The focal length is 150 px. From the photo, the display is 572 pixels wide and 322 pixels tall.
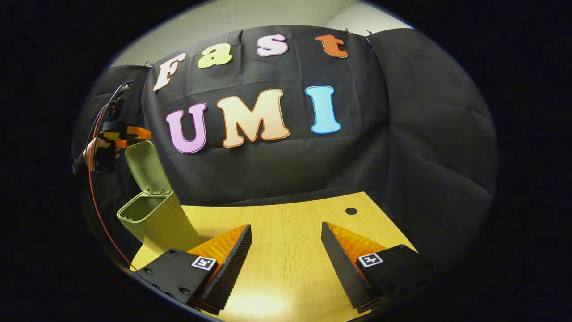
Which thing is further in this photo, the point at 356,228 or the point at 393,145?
the point at 393,145

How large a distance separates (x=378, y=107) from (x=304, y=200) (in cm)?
75.5

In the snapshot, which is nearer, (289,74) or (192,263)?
(192,263)

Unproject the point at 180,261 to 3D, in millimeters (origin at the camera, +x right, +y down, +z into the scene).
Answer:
(-65, 62, 59)

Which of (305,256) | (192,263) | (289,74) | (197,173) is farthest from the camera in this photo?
(197,173)

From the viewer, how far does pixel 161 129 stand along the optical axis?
2.009 ft

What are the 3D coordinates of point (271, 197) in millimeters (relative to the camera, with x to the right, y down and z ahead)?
(-66, 146, 846)

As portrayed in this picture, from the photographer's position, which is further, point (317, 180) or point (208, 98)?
point (317, 180)

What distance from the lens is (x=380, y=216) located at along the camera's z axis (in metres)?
0.512

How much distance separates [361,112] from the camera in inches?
24.57

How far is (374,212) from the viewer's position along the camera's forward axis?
1.800 feet

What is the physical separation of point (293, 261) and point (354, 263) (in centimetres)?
42.8

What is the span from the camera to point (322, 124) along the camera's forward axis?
0.666 metres

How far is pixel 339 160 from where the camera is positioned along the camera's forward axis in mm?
756

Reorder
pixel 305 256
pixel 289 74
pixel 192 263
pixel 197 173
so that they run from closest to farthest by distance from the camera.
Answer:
1. pixel 192 263
2. pixel 305 256
3. pixel 289 74
4. pixel 197 173

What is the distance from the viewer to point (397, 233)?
391 millimetres

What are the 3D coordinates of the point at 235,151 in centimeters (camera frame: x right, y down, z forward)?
(-23.6, -13.7, 71.4)

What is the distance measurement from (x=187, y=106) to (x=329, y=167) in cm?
86.5

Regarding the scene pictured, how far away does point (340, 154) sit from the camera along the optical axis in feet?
2.426

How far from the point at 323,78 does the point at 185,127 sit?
0.767 metres

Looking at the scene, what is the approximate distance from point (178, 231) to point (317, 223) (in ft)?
1.727

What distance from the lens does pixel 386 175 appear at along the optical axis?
31.48 inches

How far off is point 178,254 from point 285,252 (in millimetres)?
465
